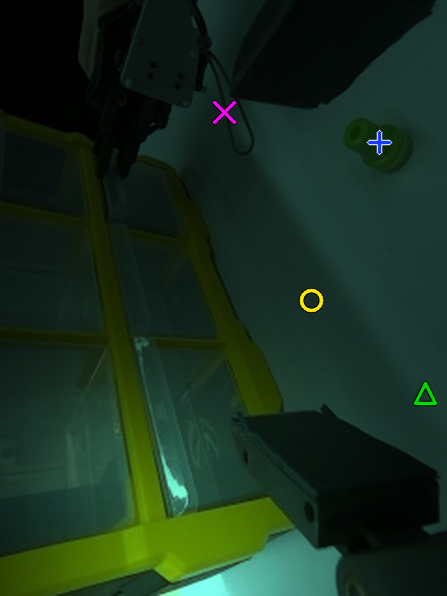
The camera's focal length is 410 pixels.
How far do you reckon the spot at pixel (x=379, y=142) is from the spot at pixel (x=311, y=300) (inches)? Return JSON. {"estimate_in": 4.4}
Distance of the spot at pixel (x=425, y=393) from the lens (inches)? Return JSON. {"estimate_in": 8.4}
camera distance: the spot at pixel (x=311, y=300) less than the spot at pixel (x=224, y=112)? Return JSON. {"estimate": true}
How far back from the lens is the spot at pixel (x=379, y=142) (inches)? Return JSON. {"estimate_in": 8.9}
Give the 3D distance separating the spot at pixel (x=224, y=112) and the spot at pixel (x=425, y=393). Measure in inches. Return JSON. {"estimate_in": 13.3}
